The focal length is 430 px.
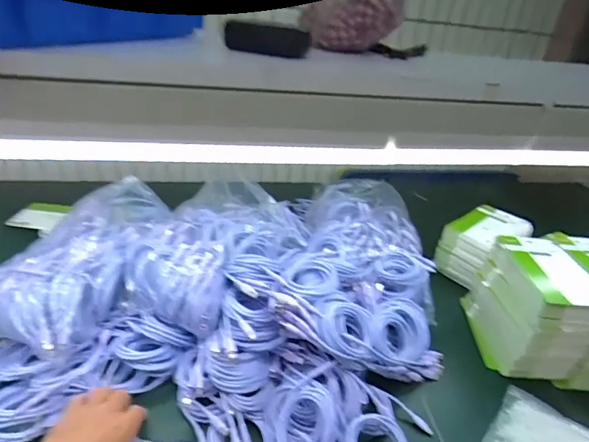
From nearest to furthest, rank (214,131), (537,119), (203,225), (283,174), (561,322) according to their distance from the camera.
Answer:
1. (537,119)
2. (214,131)
3. (561,322)
4. (203,225)
5. (283,174)

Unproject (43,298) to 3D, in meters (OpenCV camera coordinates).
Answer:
(-0.322, 0.100, 0.551)

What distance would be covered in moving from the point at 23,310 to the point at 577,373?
78.7 centimetres

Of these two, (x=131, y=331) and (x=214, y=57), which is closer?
(x=214, y=57)

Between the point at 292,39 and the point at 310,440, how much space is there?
0.446m

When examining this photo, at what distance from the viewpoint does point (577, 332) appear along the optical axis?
23.69 inches

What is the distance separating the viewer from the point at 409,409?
585mm

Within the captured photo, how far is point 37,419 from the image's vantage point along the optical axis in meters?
0.506

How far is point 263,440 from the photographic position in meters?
0.519

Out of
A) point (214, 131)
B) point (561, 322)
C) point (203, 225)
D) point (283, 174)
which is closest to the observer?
point (214, 131)

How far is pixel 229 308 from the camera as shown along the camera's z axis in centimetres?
57.1

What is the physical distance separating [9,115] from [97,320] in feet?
1.154

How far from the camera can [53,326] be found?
21.17 inches

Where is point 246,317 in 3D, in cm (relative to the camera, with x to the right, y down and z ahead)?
(-6.4, 12.7, 56.3)

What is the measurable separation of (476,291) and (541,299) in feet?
0.524

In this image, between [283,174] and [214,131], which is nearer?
[214,131]

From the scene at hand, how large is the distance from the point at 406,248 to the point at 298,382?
1.145 feet

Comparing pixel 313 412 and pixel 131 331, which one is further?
pixel 131 331

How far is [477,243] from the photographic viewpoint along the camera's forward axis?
0.828m

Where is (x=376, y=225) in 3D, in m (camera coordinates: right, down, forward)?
(0.155, 0.009, 0.809)

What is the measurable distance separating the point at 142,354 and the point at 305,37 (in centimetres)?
45.1

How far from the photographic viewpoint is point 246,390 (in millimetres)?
549

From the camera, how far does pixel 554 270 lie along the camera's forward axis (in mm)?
684
